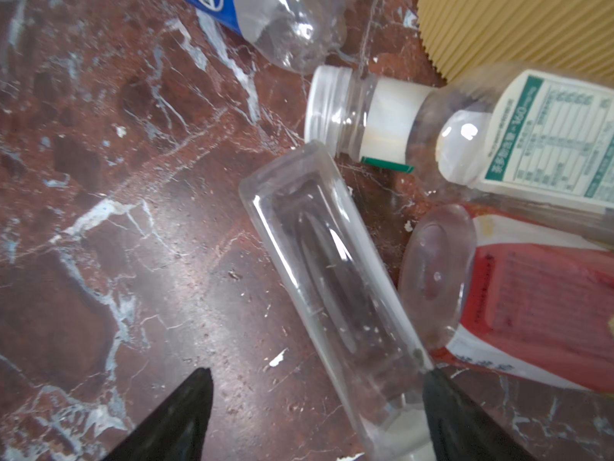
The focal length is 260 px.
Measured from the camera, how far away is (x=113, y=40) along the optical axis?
6.62 inches

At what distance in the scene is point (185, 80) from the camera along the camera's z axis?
16.7cm

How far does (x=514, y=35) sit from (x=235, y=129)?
0.488ft

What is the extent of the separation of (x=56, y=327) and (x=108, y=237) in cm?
6.1

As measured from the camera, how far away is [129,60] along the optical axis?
6.60 inches

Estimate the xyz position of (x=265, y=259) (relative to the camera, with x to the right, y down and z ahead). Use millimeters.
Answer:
(-26, 17, 164)

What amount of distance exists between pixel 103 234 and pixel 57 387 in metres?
0.093

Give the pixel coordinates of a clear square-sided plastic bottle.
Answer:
(325, 271)

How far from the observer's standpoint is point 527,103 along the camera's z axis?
0.342ft

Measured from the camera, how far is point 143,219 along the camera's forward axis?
165mm

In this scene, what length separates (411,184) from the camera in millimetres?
163

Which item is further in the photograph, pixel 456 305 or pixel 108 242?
pixel 108 242

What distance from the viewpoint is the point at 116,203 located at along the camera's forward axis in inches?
6.53

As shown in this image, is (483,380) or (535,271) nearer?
(535,271)

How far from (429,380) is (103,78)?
23.3cm

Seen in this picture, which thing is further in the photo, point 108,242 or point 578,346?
point 108,242

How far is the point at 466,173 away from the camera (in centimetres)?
11.8

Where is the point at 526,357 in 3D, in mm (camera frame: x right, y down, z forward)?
(84, 46, 97)
